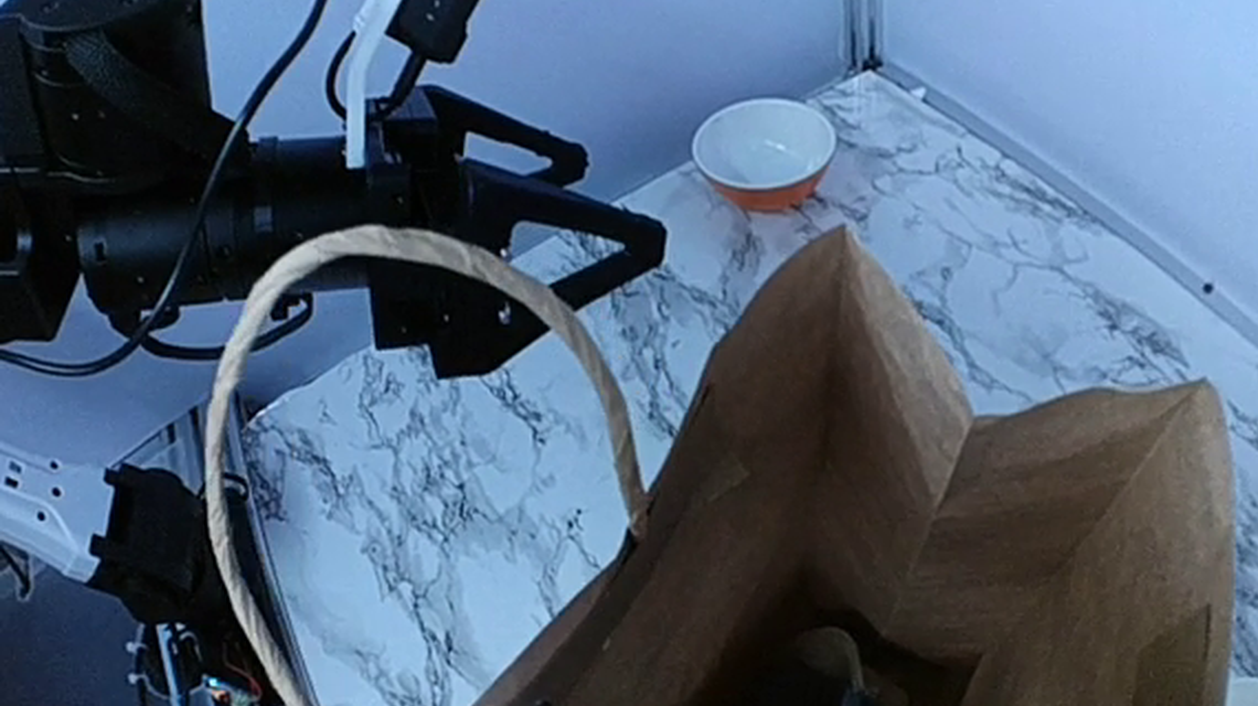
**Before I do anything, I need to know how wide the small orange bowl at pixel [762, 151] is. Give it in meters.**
0.115 meters

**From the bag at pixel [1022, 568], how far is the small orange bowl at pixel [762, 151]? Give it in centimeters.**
48.4 centimeters

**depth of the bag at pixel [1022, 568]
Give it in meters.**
0.234 meters

